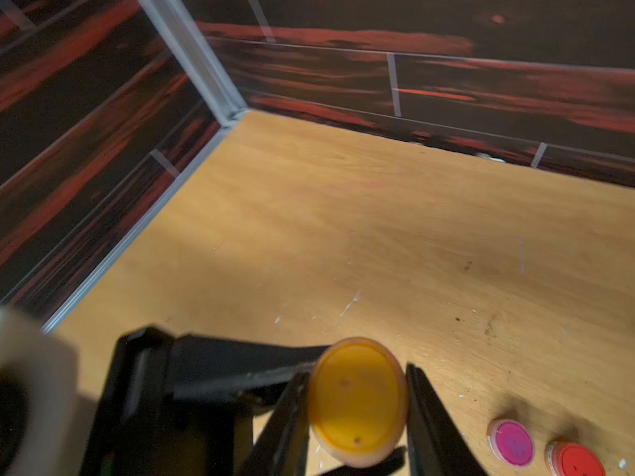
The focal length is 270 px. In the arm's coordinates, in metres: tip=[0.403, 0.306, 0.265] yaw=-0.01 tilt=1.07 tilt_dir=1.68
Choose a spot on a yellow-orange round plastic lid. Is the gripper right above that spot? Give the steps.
Yellow-orange round plastic lid: pixel (356, 403)
Going straight down, the gripper lands at: (350, 385)
Error right in the picture: about 0.004 m
Error up in the picture: about -0.006 m
Picture right, in the arm's axes = (cos(yaw), sin(yaw)) = (cos(-0.01), sin(-0.01)) = (1.000, -0.010)
Picture up, in the arm's axes = (-sin(yaw), cos(yaw)) = (0.010, 1.000)
Move = error right * picture right + error up * picture up = 0.004 * (1.000, -0.010) + (-0.006) * (0.010, 1.000) = (0.004, -0.006) m
Target = tip + move = (0.403, 0.306) + (0.004, -0.006) = (0.407, 0.300) m
Length of the move = sqrt(0.004^2 + (-0.006)^2) = 0.007 m
Lined up (within 0.02 m)? 0.007 < 0.02, so yes
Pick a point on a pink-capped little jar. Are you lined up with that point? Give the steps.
Pink-capped little jar: pixel (510, 441)
Going straight down, the gripper lands at: (350, 385)
Error right in the picture: about 0.098 m
Error up in the picture: about -0.021 m
Picture right, in the arm's axes = (cos(yaw), sin(yaw)) = (cos(-0.01), sin(-0.01)) = (1.000, -0.010)
Picture up, in the arm's axes = (-sin(yaw), cos(yaw)) = (0.010, 1.000)
Move = error right * picture right + error up * picture up = 0.098 * (1.000, -0.010) + (-0.021) * (0.010, 1.000) = (0.098, -0.022) m
Target = tip + move = (0.403, 0.306) + (0.098, -0.022) = (0.501, 0.284) m
Length of the move = sqrt(0.098^2 + (-0.022)^2) = 0.100 m
Lined up (within 0.02 m)? 0.100 >= 0.02, so no
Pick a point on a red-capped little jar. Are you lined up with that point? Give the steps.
Red-capped little jar: pixel (574, 459)
Going straight down, the gripper lands at: (350, 385)
Error right in the picture: about 0.144 m
Error up in the picture: about -0.032 m
Picture right, in the arm's axes = (cos(yaw), sin(yaw)) = (cos(-0.01), sin(-0.01)) = (1.000, -0.010)
Picture up, in the arm's axes = (-sin(yaw), cos(yaw)) = (0.010, 1.000)
Move = error right * picture right + error up * picture up = 0.144 * (1.000, -0.010) + (-0.032) * (0.010, 1.000) = (0.144, -0.033) m
Target = tip + move = (0.403, 0.306) + (0.144, -0.033) = (0.547, 0.273) m
Length of the move = sqrt(0.144^2 + (-0.033)^2) = 0.148 m
Lined up (within 0.02 m)? 0.148 >= 0.02, so no
